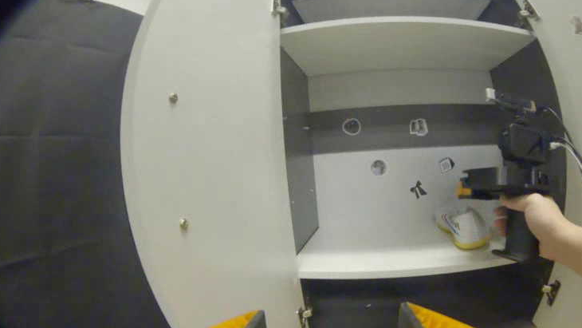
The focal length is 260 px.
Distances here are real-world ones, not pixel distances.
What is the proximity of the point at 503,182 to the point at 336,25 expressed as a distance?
0.378 m

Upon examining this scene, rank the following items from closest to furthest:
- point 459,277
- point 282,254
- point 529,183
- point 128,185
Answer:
1. point 128,185
2. point 529,183
3. point 282,254
4. point 459,277

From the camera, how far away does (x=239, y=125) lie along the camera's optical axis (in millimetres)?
266

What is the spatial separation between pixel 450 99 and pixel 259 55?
0.474 m

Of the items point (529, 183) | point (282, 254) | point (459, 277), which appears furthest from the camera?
point (459, 277)

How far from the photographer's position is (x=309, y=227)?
52.3 centimetres

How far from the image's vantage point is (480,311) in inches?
13.09

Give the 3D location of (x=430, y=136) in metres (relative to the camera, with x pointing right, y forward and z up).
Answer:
(0.322, 0.531, 0.081)

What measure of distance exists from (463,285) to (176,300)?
625 mm

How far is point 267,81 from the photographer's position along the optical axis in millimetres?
340

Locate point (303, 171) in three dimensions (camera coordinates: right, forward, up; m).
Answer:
(0.025, 0.523, -0.018)

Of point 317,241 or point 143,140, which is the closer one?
point 143,140

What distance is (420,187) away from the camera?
535 millimetres

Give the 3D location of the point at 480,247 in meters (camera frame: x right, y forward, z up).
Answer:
(0.306, 0.310, -0.152)

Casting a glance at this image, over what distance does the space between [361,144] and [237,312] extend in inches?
18.96

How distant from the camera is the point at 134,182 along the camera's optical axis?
13.3 cm

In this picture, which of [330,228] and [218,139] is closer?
[218,139]

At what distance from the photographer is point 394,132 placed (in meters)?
0.556

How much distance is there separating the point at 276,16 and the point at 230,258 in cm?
42.1

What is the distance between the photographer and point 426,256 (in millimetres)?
334

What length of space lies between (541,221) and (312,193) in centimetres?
46.7

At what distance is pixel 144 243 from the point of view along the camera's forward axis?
0.435 feet
